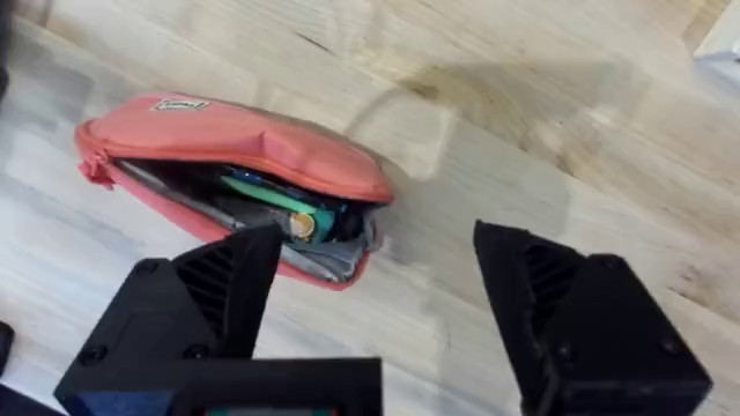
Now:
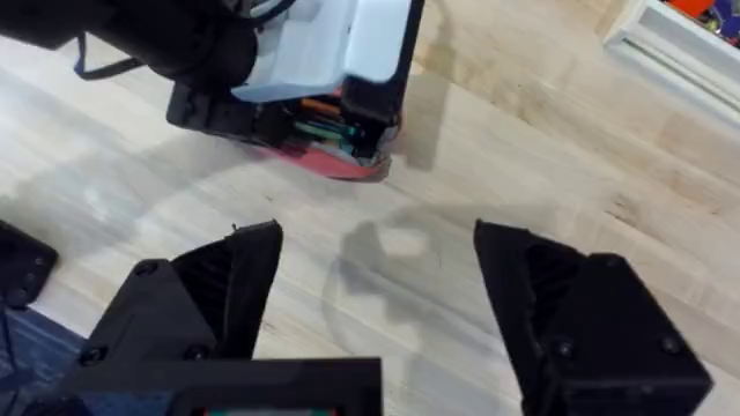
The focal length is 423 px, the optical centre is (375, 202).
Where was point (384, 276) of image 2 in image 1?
[381, 358]
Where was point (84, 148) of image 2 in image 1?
[14, 214]
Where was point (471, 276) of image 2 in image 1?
[486, 360]
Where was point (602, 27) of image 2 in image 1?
[696, 29]
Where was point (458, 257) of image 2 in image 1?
[471, 338]
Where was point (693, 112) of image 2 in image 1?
out of view
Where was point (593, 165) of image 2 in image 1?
[658, 230]
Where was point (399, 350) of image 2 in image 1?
out of view
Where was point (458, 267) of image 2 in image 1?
[471, 350]
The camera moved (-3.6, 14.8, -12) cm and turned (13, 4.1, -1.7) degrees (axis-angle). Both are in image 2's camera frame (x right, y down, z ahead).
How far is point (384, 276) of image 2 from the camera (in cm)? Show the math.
Same point in image 1: (381, 358)
Lens distortion: small
Without the rotation = (381, 358) rotated by (-13, -4.1, 1.7) degrees = (343, 479)
Parallax in y = 479 - 276 = 203 px
Pixels from centre = 479 - 202 = 277 px
Depth = (focal length × move down - pixels from centre × move ahead) / parallax = (423 × 14.8 - 277 × (-12)) / 203 = (6260.4 - (-3324)) / 203 = 9584.4 / 203 = 47.2 cm
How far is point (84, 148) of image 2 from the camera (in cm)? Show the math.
Same point in image 1: (14, 214)
Lens distortion: small
Without the rotation = (14, 214) rotated by (-13, -4.1, 1.7) degrees = (-56, 304)
Parallax in y = 304 - 148 = 156 px
Pixels from centre = 304 - 202 = 102 px
Depth = (focal length × move down - pixels from centre × move ahead) / parallax = (423 × 14.8 - 102 × (-12)) / 156 = (6260.4 - (-1224)) / 156 = 7484.4 / 156 = 48.0 cm
